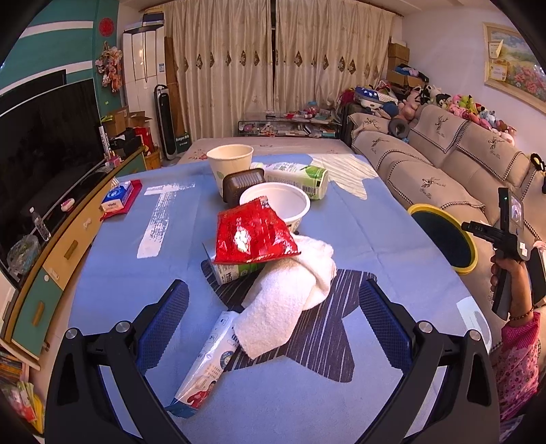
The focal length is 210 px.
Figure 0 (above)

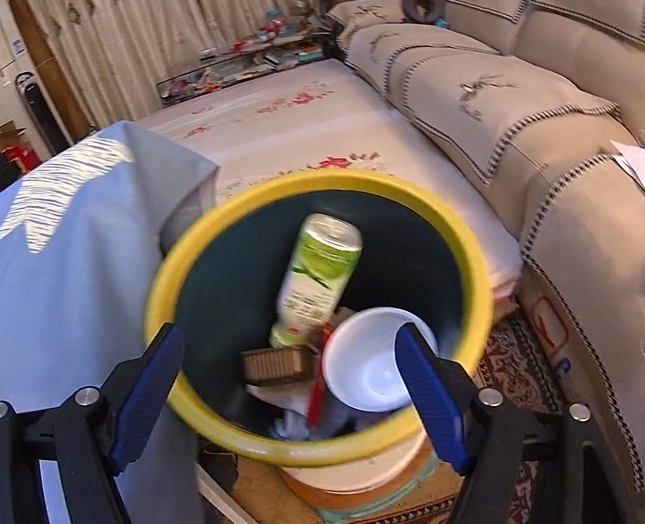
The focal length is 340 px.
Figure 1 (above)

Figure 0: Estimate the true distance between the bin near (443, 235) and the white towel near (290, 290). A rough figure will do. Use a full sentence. A straight line from the bin near (443, 235) to the white towel near (290, 290) would be 22 inches long.
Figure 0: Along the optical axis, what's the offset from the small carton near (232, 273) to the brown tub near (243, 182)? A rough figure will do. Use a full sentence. From the camera, the brown tub near (243, 182) is more distant than the small carton near (232, 273) by 3 inches.
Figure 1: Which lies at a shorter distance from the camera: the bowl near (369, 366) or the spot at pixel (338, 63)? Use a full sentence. Looking at the bowl near (369, 366) and the spot at pixel (338, 63), the camera sits closer to the bowl near (369, 366).
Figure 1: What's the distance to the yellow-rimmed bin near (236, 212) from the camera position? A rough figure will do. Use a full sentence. The camera sees the yellow-rimmed bin near (236, 212) at a depth of 11 inches.
